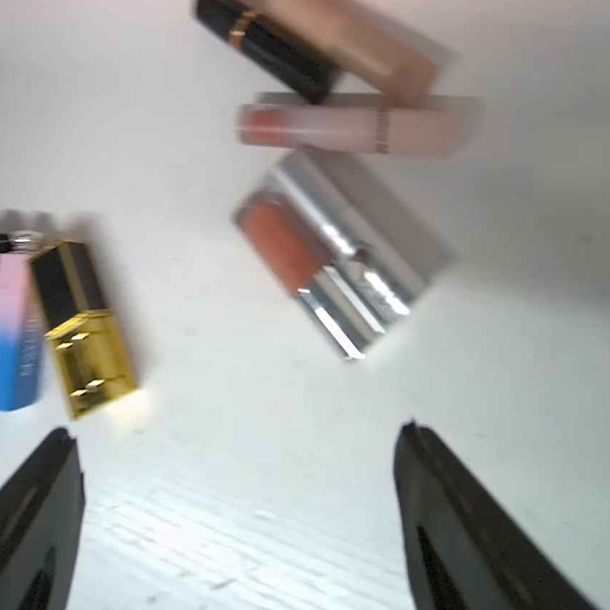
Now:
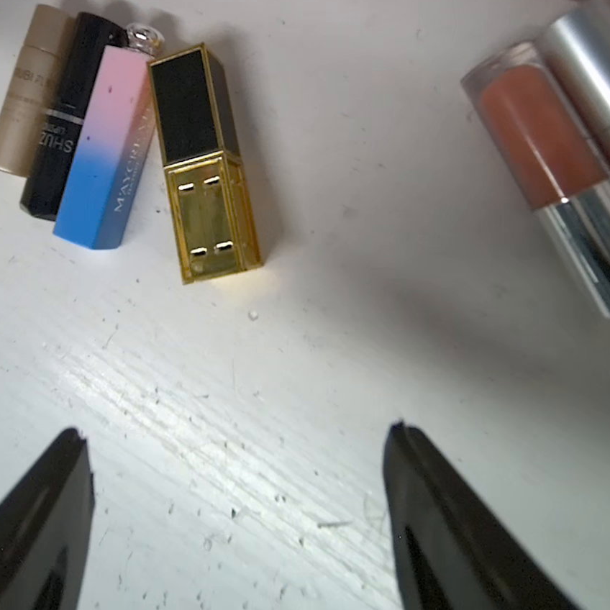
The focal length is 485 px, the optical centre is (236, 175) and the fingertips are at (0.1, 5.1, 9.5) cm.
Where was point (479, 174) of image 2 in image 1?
[261, 281]
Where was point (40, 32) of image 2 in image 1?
out of view
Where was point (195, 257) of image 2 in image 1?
[78, 398]
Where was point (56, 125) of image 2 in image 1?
out of view
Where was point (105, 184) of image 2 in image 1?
[11, 357]
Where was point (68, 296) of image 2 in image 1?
[4, 452]
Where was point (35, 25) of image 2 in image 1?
out of view
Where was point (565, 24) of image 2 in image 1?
[278, 171]
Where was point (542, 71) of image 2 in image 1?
[275, 204]
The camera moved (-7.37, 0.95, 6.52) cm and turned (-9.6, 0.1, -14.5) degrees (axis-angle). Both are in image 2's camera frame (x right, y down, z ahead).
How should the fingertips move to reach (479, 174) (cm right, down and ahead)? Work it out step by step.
In image 1: (261, 281)
Lens distortion: small
Corrected for the turn = (261, 281) rotated by (9.6, -0.1, 14.5) degrees = (243, 202)
Disparity in x = 243 - 479 = -236 px
Pixels from centre = 243 - 236 = 7 px
Depth = (focal length × move right - pixels from centre × move ahead) / disparity = (485 × (-7.37) - 7 × 6.52) / (-236) = (-3574.45 - 45.64) / (-236) = -3620.09 / (-236) = 15.3 cm
Right of the camera = (x - centre x) × depth / focal length = (479 - 236) × 15.3 / 485 = 7.7 cm
Down from the camera = (y - centre y) × depth / focal length = (174 - 175) × 15.3 / 485 = 0.0 cm
Offset = (right, down, depth) - fingertips = (7.7, 0.0, 15.3) - (0.1, 5.1, 9.5) = (7.6, -5.1, 5.8) cm
Would the fingertips close on that exact spot? no
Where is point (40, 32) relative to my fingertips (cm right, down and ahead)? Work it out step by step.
In image 1: out of view, so can't triangulate
Estimated depth ≈ 19.1 cm
Right of the camera ≈ -7.7 cm
Down from the camera ≈ -5.3 cm
Offset = (right, down, depth) - fingertips = (-7.7, -5.3, 19.1) - (0.1, 5.1, 9.5) = (-7.8, -10.4, 9.6) cm
Would the fingertips close on that exact spot? no
